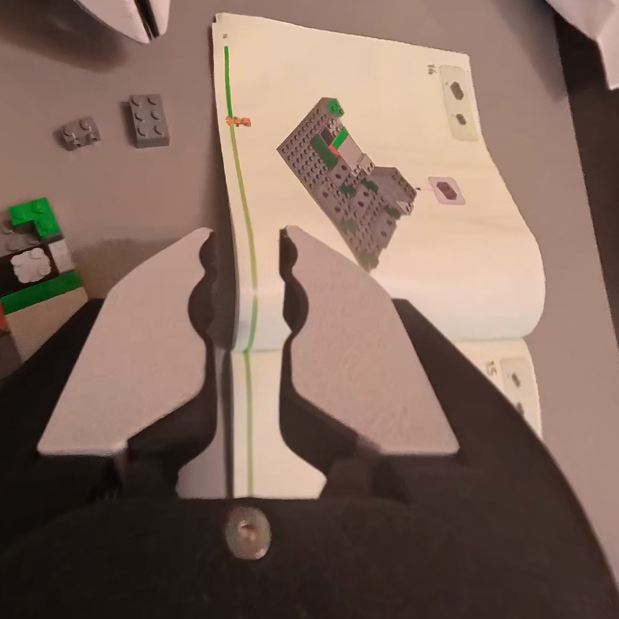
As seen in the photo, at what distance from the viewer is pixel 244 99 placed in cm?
20.1

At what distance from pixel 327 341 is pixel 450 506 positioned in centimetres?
3.5

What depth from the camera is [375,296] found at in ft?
0.33

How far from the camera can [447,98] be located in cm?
25.8

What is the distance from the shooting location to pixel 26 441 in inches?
2.39

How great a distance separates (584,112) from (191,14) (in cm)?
28.9

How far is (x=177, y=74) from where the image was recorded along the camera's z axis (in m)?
0.19

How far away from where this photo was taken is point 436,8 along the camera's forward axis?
263 mm

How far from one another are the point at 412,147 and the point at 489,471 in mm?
215

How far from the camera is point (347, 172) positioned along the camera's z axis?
21.6cm

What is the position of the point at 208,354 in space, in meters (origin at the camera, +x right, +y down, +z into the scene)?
(-0.021, 0.009, 0.079)

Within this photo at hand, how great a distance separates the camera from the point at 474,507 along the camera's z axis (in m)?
0.06

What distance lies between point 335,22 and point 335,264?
0.21 meters

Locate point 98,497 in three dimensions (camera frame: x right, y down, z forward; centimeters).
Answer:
(-3.2, 2.8, 5.9)

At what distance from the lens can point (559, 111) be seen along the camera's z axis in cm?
29.8

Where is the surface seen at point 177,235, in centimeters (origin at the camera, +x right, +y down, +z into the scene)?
(-6.6, -3.8, 18.3)

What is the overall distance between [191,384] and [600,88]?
391 mm
